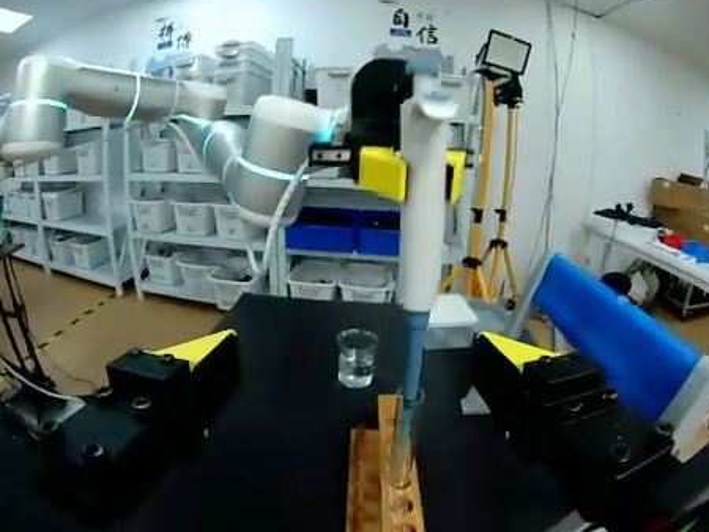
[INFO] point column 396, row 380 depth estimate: 553 millimeters
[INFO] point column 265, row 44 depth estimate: 2030 millimeters
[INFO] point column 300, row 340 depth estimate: 659 millimeters
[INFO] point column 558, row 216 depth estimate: 2355 millimeters
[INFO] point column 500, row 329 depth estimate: 647 millimeters
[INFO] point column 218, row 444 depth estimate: 383 millimeters
